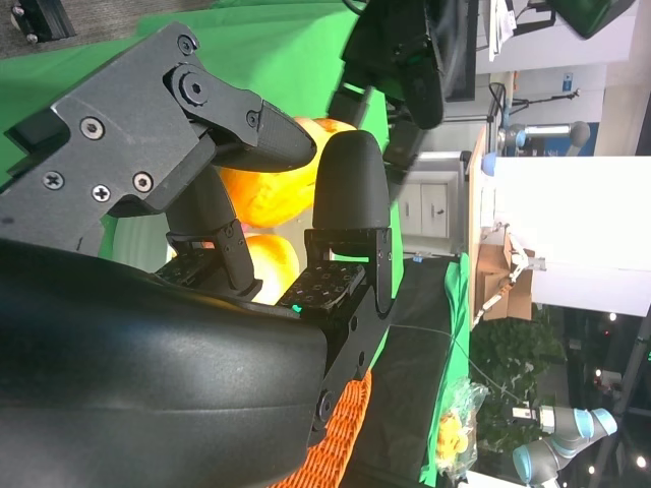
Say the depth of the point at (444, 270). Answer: 4.3 ft
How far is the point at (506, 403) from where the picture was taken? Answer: 3.9 ft
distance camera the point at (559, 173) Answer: 6.9 ft
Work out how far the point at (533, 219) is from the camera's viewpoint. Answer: 7.4 ft
